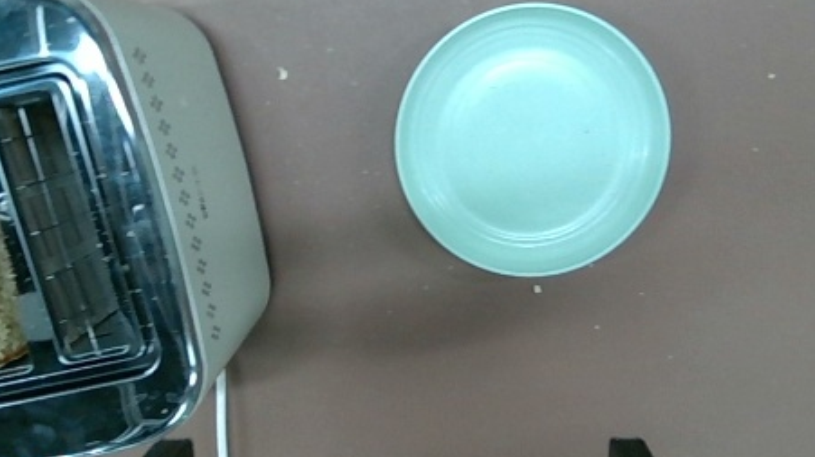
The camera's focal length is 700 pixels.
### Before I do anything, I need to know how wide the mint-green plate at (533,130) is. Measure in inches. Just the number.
7.8

